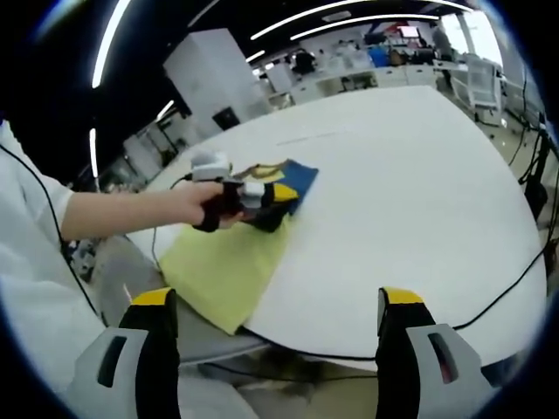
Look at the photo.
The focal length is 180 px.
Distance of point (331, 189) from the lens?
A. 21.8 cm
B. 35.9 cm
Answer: B
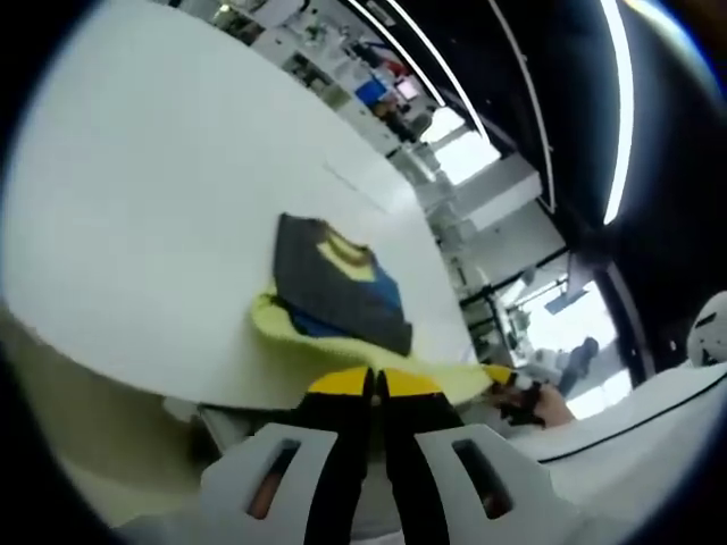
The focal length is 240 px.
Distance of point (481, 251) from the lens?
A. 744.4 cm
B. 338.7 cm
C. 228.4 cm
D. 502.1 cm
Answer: D
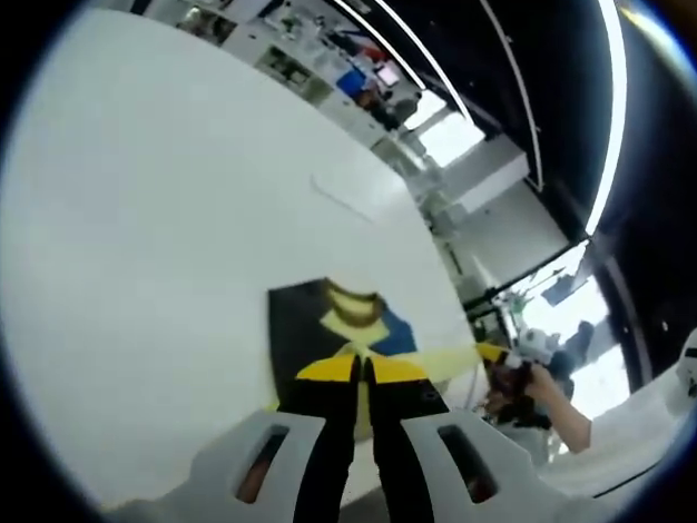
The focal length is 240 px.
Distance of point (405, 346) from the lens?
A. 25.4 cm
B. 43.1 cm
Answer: B
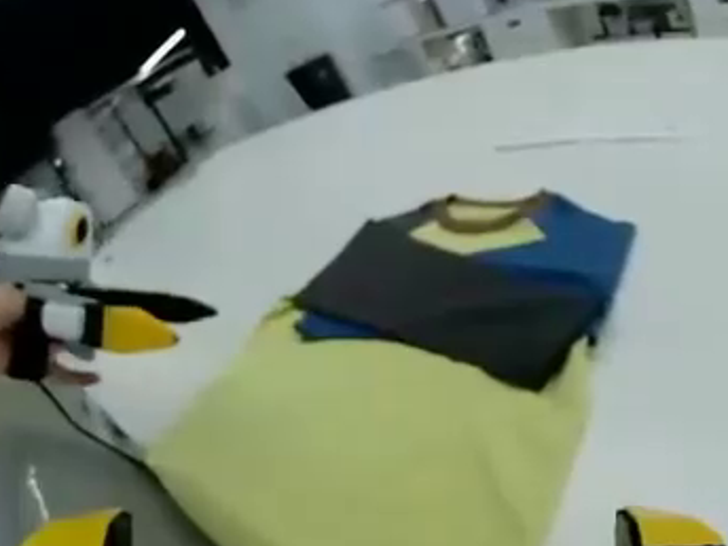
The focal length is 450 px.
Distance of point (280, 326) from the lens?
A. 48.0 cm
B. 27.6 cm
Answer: A
